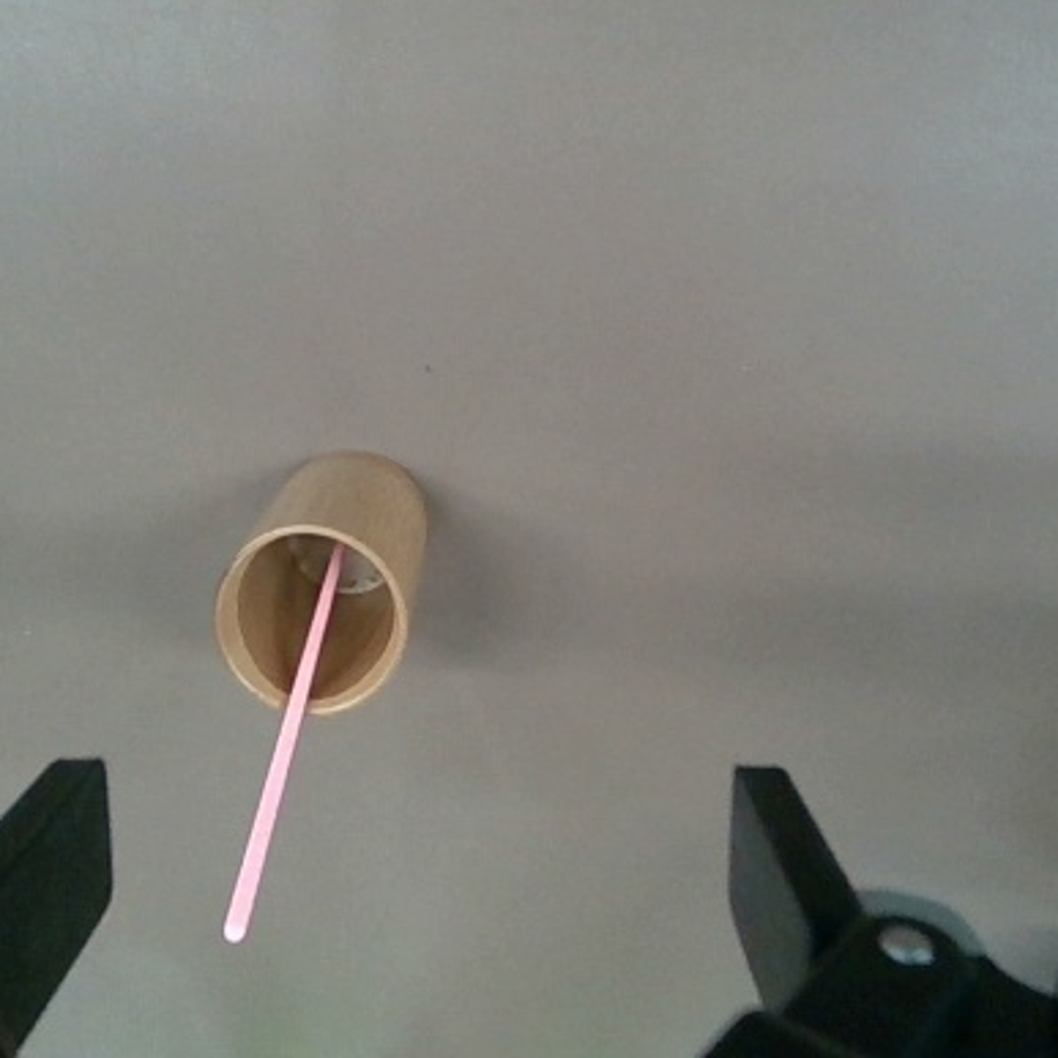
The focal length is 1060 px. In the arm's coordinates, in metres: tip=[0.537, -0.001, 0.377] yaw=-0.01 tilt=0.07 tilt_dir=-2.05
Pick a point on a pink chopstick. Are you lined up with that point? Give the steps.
Pink chopstick: pixel (236, 922)
Where the gripper would land: (496, 390)
Offset right in the picture ≈ -0.087 m
Offset up in the picture ≈ -0.152 m
Picture right, in the arm's axes = (cos(yaw), sin(yaw)) = (cos(-0.01), sin(-0.01)) = (1.000, -0.010)
Picture up, in the arm's axes = (-sin(yaw), cos(yaw)) = (0.010, 1.000)
Move = offset right * picture right + offset up * picture up = -0.087 * (1.000, -0.010) + (-0.152) * (0.010, 1.000) = (-0.089, -0.151) m
Goal = tip + move = (0.537, -0.001) + (-0.089, -0.151) = (0.448, -0.152) m
Distance to move = sqrt((-0.089)^2 + (-0.151)^2) = 0.175 m
Lined up (within 0.02 m)? 0.175 >= 0.02, so no
